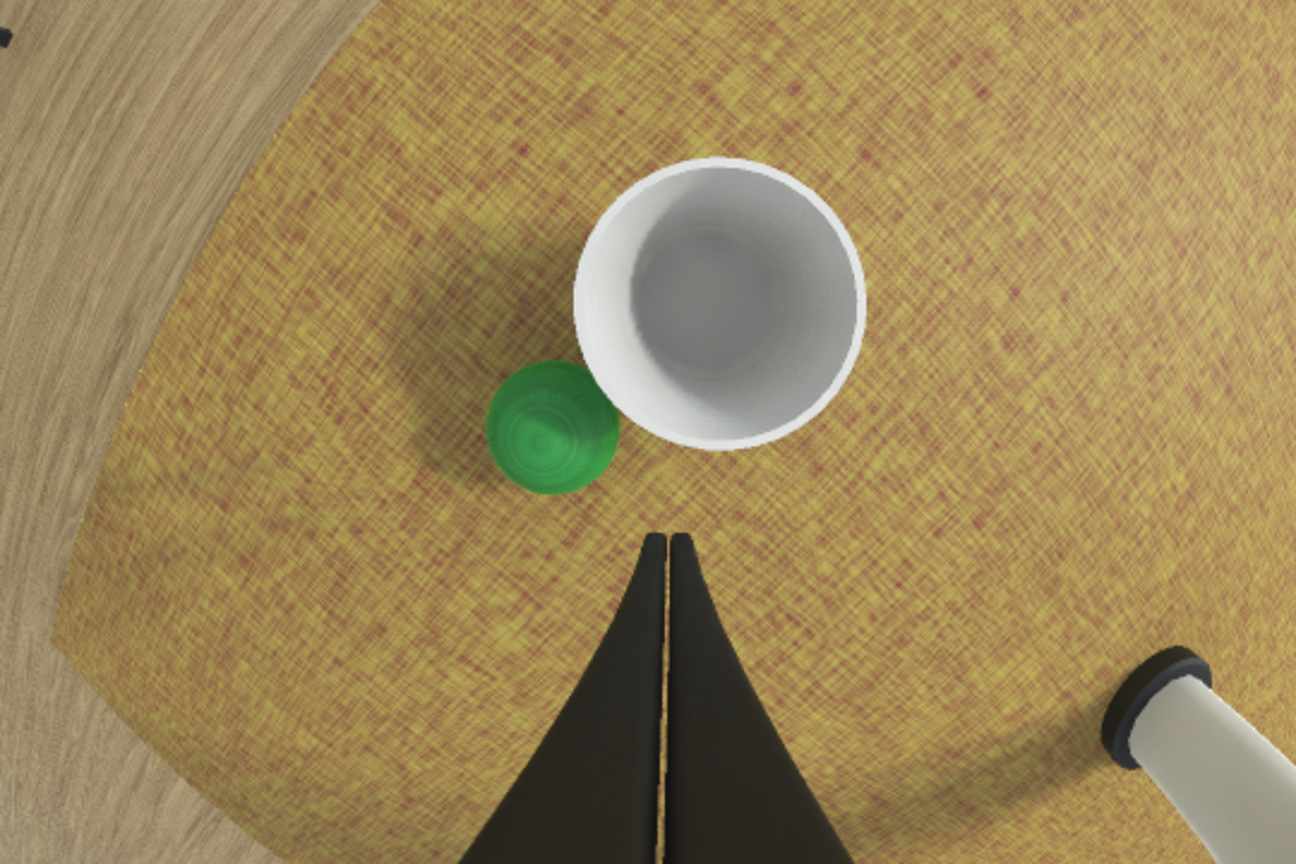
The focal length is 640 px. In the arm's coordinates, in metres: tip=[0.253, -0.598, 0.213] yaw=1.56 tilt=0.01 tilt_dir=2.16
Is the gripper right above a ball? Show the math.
Ball: at (553, 428)
Where the gripper would land: (666, 416)
Offset right in the picture ≈ -0.041 m
Offset up in the picture ≈ 0.006 m
Picture right, in the arm's axes = (cos(yaw), sin(yaw)) = (cos(1.56), sin(1.56)) = (0.011, 1.000)
Picture up, in the arm's axes = (-sin(yaw), cos(yaw)) = (-1.000, 0.011)
Move = offset right × picture right + offset up × picture up = -0.041 × (0.011, 1.000) + 0.006 × (-1.000, 0.011) = (-0.006, -0.041) m
Target = tip + move = (0.253, -0.598) + (-0.006, -0.041) = (0.247, -0.639) m
Length of the move = √((-0.006)² + (-0.041)²) = 0.041 m
Lined up (within 0.02 m)? 0.041 ≥ 0.02, so no
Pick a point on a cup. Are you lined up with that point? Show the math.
Cup: at (721, 303)
Where the gripper would land: (666, 416)
Offset right in the picture ≈ 0.022 m
Offset up in the picture ≈ 0.050 m
Picture right, in the arm's axes = (cos(yaw), sin(yaw)) = (cos(1.56), sin(1.56)) = (0.011, 1.000)
Picture up, in the arm's axes = (-sin(yaw), cos(yaw)) = (-1.000, 0.011)
Move = offset right × picture right + offset up × picture up = 0.022 × (0.011, 1.000) + 0.050 × (-1.000, 0.011) = (-0.050, 0.023) m
Target = tip + move = (0.253, -0.598) + (-0.050, 0.023) = (0.203, -0.575) m
Length of the move = √((-0.050)² + 0.023²) = 0.055 m
Lined up (within 0.02 m)? 0.055 ≥ 0.02, so no
